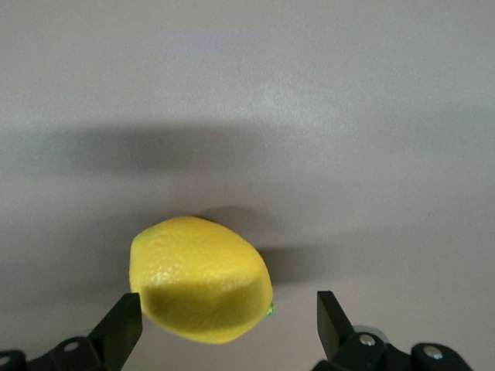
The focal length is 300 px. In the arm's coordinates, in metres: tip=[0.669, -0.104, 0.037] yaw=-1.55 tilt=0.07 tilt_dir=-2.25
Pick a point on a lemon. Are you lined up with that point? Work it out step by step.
Lemon: pixel (200, 280)
Going straight down, the gripper lands at: (229, 295)
Gap right in the image: about -0.014 m
Gap up in the image: about 0.015 m
Image right, in the arm's axes = (cos(yaw), sin(yaw)) = (cos(-1.55), sin(-1.55)) = (0.021, -1.000)
Image up, in the arm's axes = (-sin(yaw), cos(yaw)) = (1.000, 0.021)
Move = gap right * image right + gap up * image up = -0.014 * (0.021, -1.000) + 0.015 * (1.000, 0.021) = (0.015, 0.014) m
Target = tip + move = (0.669, -0.104) + (0.015, 0.014) = (0.684, -0.090) m
Distance to move = sqrt(0.015^2 + 0.014^2) = 0.021 m
Lined up (within 0.02 m)? 0.021 >= 0.02, so no
